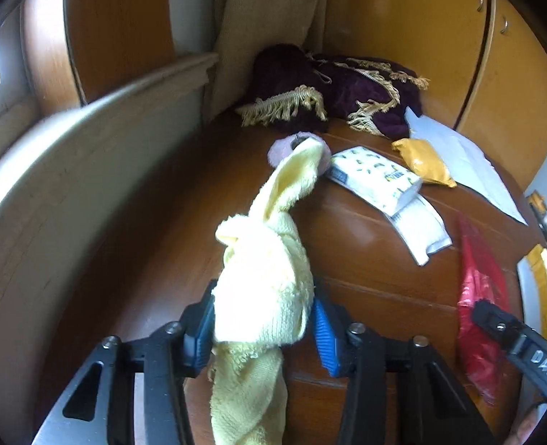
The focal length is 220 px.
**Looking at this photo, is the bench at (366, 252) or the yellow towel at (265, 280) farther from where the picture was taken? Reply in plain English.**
That would be the bench.

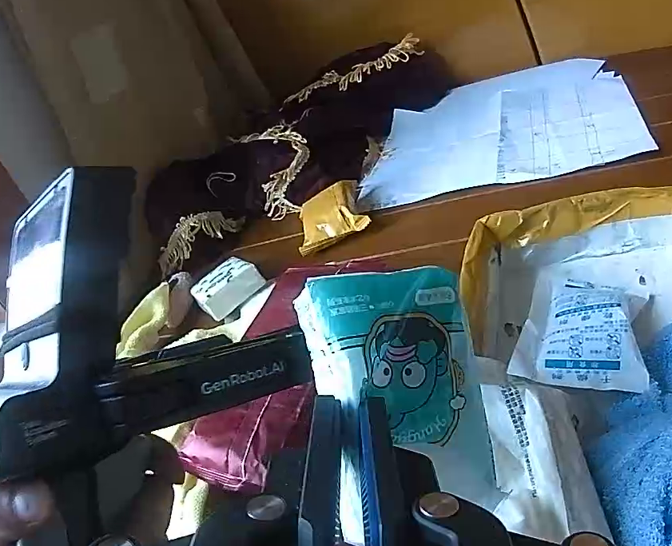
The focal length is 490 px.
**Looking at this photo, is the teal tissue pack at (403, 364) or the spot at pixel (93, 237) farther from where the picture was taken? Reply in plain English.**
That would be the spot at pixel (93, 237).

